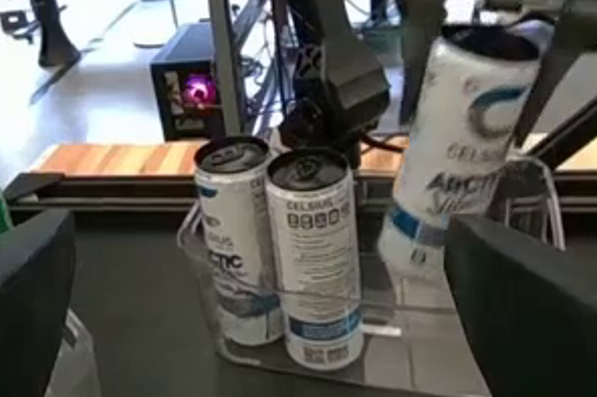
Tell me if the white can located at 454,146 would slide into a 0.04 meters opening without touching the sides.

No.

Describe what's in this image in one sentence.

Three white Celsius cans are in view with a clear plastic bin on a dark surface, one of them tilted, with dark gripper fingers at the sides and robot equipment behind.

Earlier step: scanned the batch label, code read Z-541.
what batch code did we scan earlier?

Z-541

